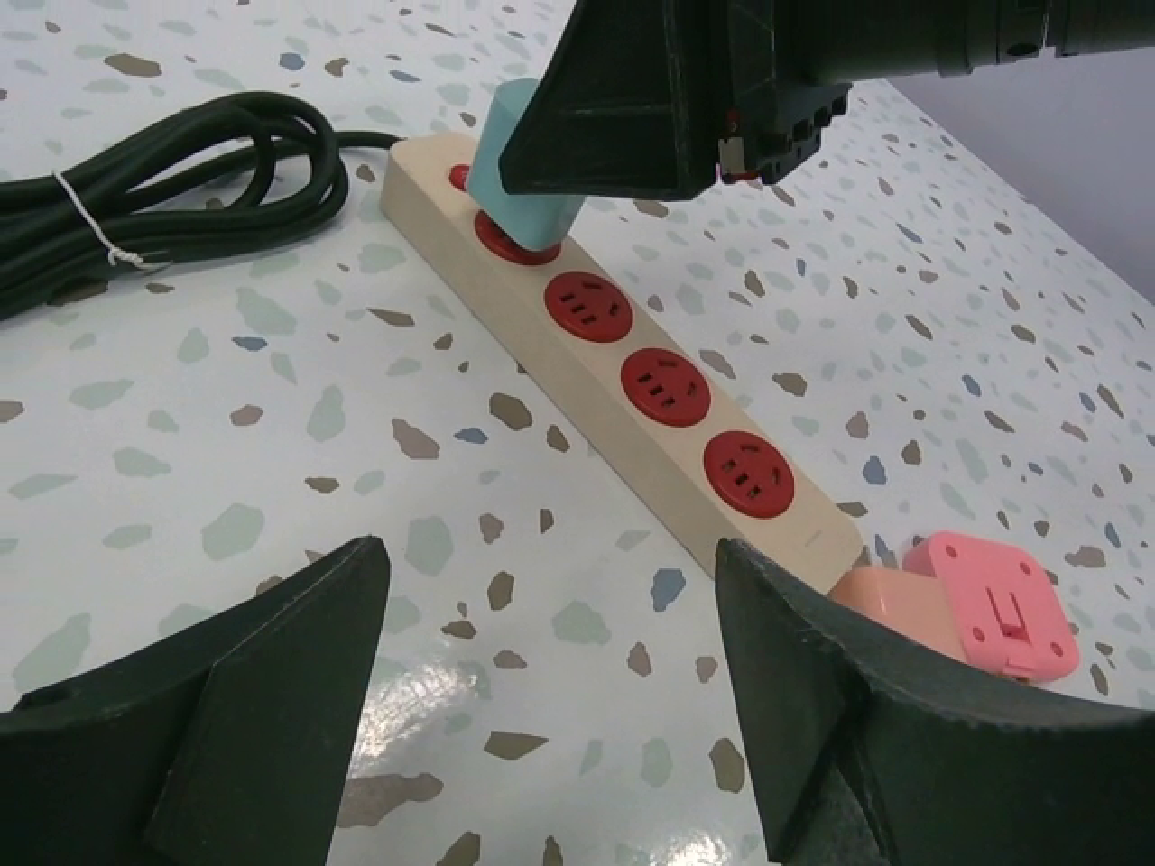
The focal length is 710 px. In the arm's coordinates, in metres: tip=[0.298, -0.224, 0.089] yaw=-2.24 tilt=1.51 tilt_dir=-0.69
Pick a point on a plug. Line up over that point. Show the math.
Plug: at (536, 221)
Going straight down, the gripper lands at: (473, 681)
Offset right in the image ~ -0.003 m
Offset up in the image ~ 0.147 m
Image right, in the arm's axes = (cos(yaw), sin(yaw)) = (cos(-2.24), sin(-2.24)) = (-0.620, -0.784)
Image up, in the arm's axes = (-sin(yaw), cos(yaw)) = (0.784, -0.620)
Move = offset right * image right + offset up * image up = -0.003 * (-0.620, -0.784) + 0.147 * (0.784, -0.620) = (0.117, -0.089) m
Target = tip + move = (0.298, -0.224) + (0.117, -0.089) = (0.415, -0.313) m
Length of the move = sqrt(0.117**2 + (-0.089)**2) = 0.147 m
Lined up before moving (within 0.02 m)? 0.147 >= 0.02, so no
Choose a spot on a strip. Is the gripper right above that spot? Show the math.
Strip: at (636, 372)
Going straight down, the gripper lands at: (473, 681)
Offset right in the image ~ 0.045 m
Offset up in the image ~ 0.111 m
Image right, in the arm's axes = (cos(yaw), sin(yaw)) = (cos(-2.24), sin(-2.24)) = (-0.620, -0.784)
Image up, in the arm's axes = (-sin(yaw), cos(yaw)) = (0.784, -0.620)
Move = offset right * image right + offset up * image up = 0.045 * (-0.620, -0.784) + 0.111 * (0.784, -0.620) = (0.059, -0.104) m
Target = tip + move = (0.298, -0.224) + (0.059, -0.104) = (0.357, -0.328) m
Length of the move = sqrt(0.059**2 + (-0.104)**2) = 0.120 m
Lined up (within 0.02 m)? 0.120 >= 0.02, so no
